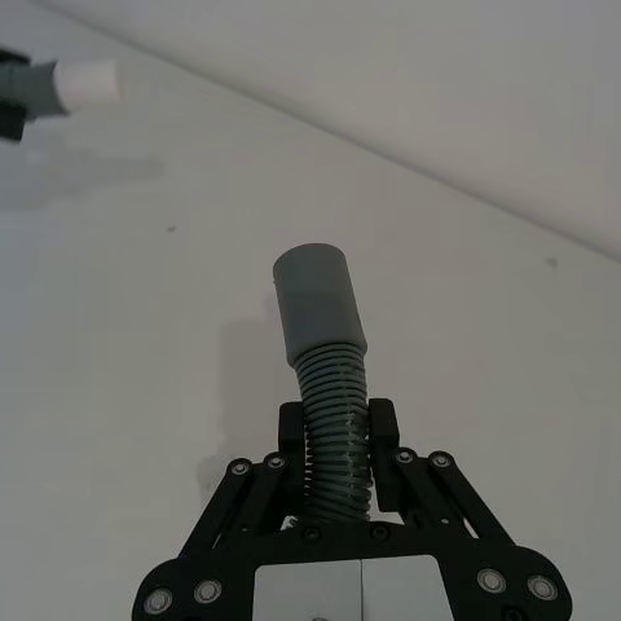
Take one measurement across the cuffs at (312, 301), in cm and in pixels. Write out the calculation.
True span ≈ 2.5 cm
Opposite edges: (280, 309), (353, 293)
Span in the image = √((353 − 280)² + (309 − 293)²) = 75 px
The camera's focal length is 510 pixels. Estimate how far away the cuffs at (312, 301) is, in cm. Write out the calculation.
Depth = focal length × true span ÷ span in the image = 510 × 2.5 ÷ 75 = 17.0 cm
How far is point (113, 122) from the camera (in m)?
0.376
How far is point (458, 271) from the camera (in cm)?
33.4
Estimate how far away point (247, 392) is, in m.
0.272
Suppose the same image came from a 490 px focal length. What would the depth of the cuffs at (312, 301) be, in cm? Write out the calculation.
Depth = focal length × true span ÷ span in the image = 490 × 2.5 ÷ 75 = 16.3 cm
